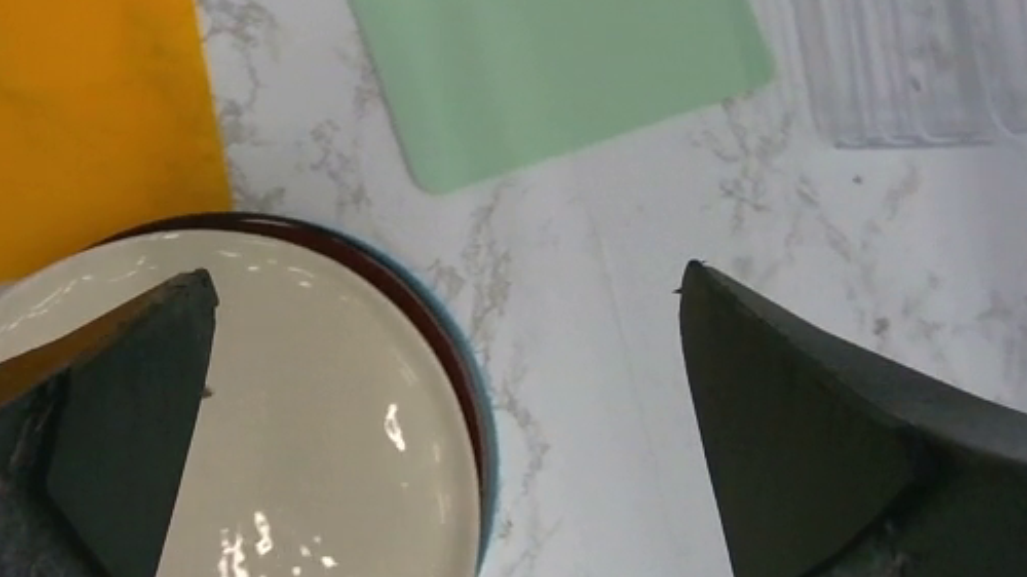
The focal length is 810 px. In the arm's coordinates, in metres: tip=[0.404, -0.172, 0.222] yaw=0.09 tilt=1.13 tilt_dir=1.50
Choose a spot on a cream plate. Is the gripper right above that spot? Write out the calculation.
Cream plate: pixel (321, 555)
Going straight down, the gripper lands at: (307, 333)
Offset right in the image ≈ 0.009 m
Offset up in the image ≈ -0.082 m
Image right, in the arm's axes = (cos(yaw), sin(yaw)) = (cos(0.09), sin(0.09)) = (0.996, 0.090)
Image up, in the arm's axes = (-sin(yaw), cos(yaw)) = (-0.090, 0.996)
Move = offset right * image right + offset up * image up = 0.009 * (0.996, 0.090) + (-0.082) * (-0.090, 0.996) = (0.016, -0.081) m
Target = tip + move = (0.404, -0.172) + (0.016, -0.081) = (0.420, -0.253) m
Length of the move = sqrt(0.016^2 + (-0.081)^2) = 0.083 m
Lined up (within 0.02 m)? 0.083 >= 0.02, so no
